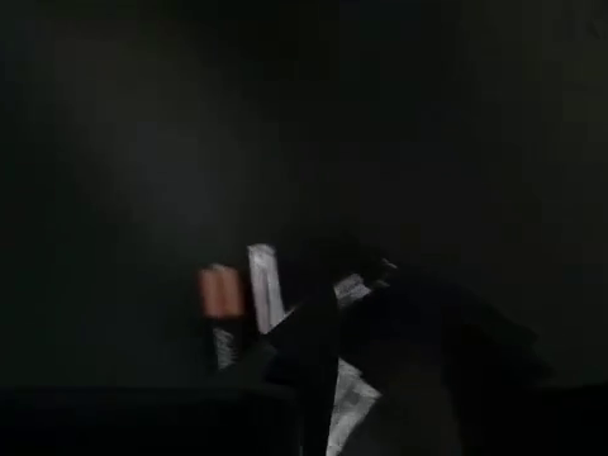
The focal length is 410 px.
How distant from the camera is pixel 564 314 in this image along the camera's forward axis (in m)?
0.15

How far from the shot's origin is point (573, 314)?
0.508 feet

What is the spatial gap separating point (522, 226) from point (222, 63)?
5.36 inches

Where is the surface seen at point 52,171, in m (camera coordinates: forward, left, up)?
(0.168, 0.096, 0.022)

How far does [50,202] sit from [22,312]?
4.3 centimetres

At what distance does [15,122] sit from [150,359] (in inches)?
4.14

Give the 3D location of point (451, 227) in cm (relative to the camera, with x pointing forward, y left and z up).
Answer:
(15.9, -5.9, 0.0)

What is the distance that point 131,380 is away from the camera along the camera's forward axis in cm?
16.1

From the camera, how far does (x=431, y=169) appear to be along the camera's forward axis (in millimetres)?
161

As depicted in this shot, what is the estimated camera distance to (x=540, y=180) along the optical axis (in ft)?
0.52

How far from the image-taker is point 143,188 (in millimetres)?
166

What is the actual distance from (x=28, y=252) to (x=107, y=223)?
3.1cm

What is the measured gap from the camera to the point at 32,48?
171 millimetres

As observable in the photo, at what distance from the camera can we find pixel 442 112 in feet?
0.53

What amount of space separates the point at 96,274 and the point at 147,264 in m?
0.02

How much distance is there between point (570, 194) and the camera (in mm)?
158

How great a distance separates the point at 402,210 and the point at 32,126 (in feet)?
0.48

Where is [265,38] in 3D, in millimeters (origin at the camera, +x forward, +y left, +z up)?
(167, 15, 76)
